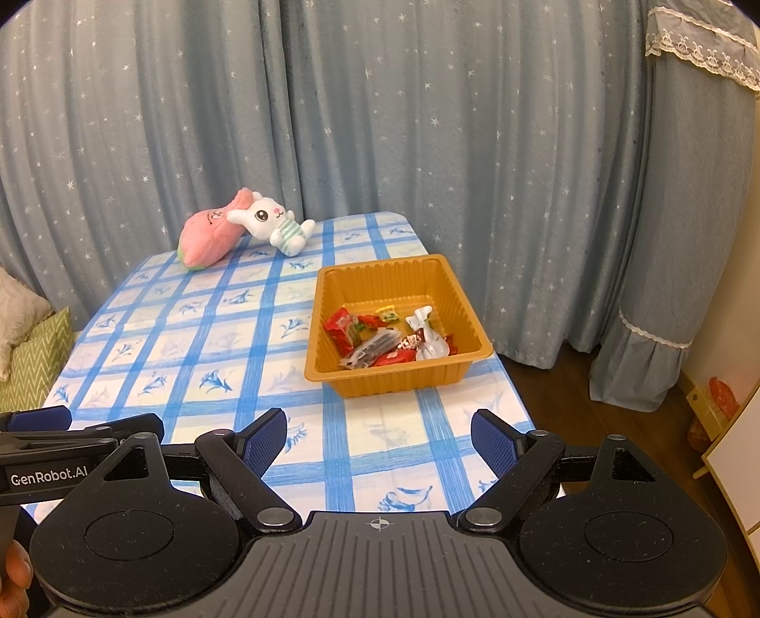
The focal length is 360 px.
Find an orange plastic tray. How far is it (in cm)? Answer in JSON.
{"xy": [410, 284], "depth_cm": 60.3}
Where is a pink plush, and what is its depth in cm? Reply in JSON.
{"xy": [207, 236], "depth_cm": 73.0}
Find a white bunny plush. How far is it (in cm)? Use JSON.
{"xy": [267, 219], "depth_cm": 72.4}
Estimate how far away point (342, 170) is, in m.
0.909
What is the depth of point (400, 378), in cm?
41.2
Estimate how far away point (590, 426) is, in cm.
118.3
